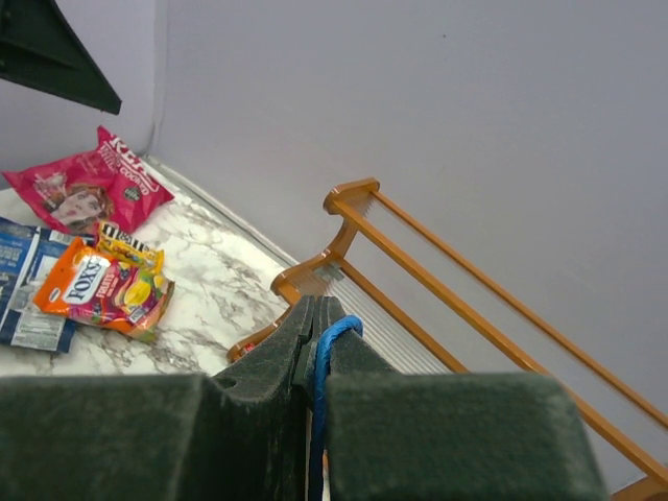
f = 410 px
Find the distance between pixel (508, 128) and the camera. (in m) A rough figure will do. About 0.57 m.
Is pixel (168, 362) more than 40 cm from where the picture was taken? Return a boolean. True
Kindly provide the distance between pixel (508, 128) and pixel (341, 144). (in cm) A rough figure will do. About 27 cm.
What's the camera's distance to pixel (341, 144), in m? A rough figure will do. About 0.71 m.
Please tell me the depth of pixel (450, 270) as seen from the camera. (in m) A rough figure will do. About 0.53 m.
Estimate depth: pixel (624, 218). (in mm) About 536 mm.
